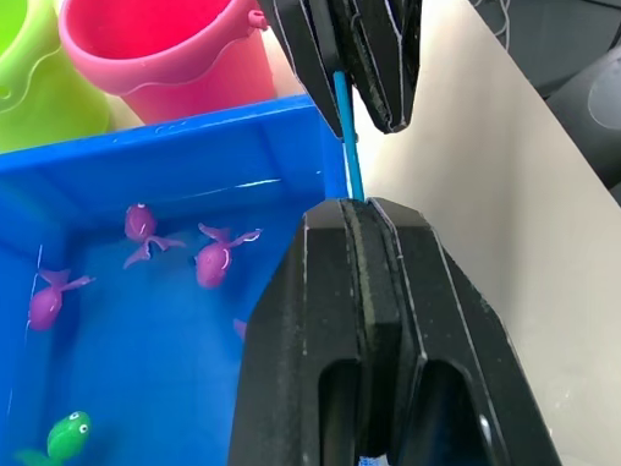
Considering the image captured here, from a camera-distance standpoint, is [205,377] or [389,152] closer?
[205,377]

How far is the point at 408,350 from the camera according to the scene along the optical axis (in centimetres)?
5.8

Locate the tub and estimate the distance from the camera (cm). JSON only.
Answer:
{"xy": [153, 149], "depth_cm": 23.7}

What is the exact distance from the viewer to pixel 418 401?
60 millimetres

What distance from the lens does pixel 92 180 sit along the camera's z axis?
0.832ft

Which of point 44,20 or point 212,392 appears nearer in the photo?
point 212,392

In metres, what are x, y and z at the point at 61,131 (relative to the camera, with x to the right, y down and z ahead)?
(-0.157, -0.064, 0.309)

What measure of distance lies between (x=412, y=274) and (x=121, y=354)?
223mm

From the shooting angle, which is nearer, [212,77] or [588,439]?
[588,439]

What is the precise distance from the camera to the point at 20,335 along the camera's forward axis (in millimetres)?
253

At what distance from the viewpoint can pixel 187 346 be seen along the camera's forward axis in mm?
243

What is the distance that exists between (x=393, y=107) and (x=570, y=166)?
21.4 centimetres

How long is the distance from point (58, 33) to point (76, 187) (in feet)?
0.32

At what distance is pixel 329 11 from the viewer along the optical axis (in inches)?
3.90

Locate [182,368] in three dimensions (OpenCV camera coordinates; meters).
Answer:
(-0.063, 0.067, 0.239)

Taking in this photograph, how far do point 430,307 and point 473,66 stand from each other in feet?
0.97

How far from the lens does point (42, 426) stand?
0.24 metres

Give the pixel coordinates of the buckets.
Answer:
(170,33)

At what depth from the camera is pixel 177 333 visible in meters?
0.25
